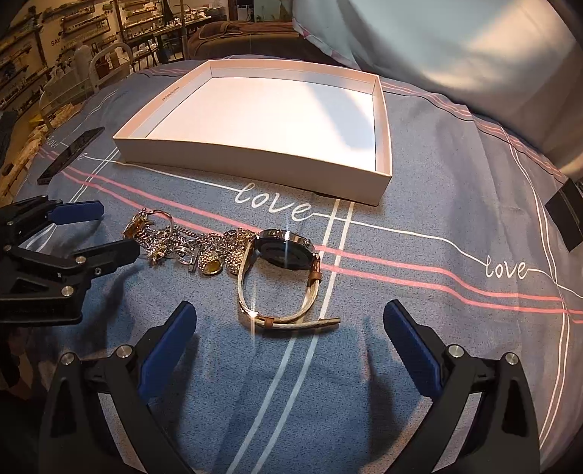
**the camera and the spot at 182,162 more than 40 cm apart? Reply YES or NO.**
NO

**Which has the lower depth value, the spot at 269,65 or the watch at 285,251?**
The watch at 285,251

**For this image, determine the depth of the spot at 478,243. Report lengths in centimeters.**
17.9 cm

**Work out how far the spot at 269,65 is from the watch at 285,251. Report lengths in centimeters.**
33.5 cm

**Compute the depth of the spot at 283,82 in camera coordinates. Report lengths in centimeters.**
31.9 cm

